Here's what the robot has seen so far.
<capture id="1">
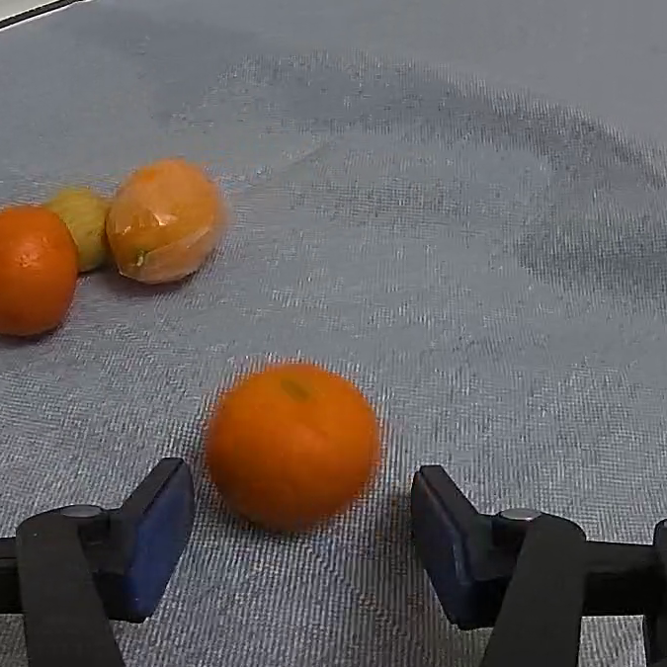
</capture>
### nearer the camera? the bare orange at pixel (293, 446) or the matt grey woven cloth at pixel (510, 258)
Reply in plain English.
The bare orange is nearer.

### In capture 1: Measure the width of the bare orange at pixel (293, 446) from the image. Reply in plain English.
Approximately 3.4 cm.

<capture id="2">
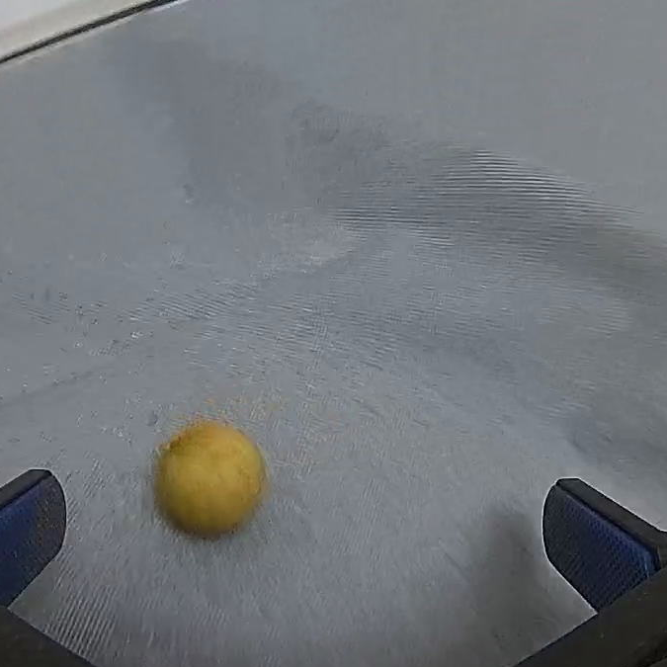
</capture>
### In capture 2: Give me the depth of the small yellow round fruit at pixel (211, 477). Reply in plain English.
That's 15.7 cm.

